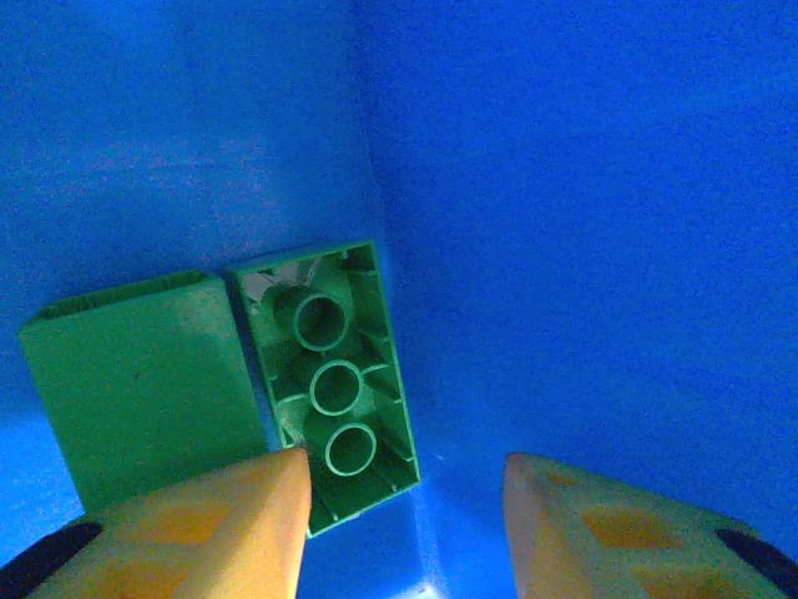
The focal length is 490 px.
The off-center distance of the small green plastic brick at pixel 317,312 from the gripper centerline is 0.8 in to the left.
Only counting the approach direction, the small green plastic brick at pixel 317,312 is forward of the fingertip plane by 1.2 in.
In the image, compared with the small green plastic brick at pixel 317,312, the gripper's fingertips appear lower.
